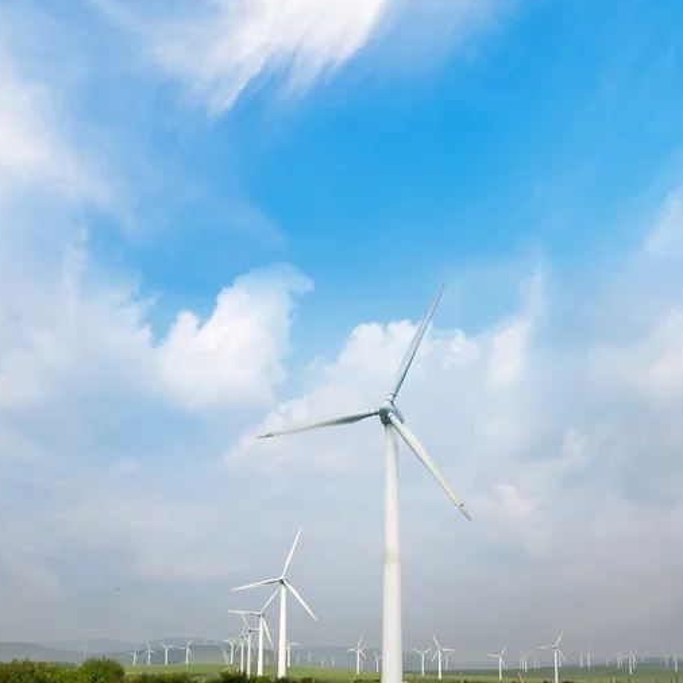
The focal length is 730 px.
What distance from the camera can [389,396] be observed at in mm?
78866

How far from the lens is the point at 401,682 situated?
6910 cm

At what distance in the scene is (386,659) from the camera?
66.4 meters

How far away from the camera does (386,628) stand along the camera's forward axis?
6598 centimetres

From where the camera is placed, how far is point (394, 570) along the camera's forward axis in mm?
67096

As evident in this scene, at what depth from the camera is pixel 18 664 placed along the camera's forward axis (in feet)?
151

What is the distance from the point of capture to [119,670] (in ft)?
190

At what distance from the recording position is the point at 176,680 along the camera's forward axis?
7210cm

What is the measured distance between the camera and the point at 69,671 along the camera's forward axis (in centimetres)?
4744
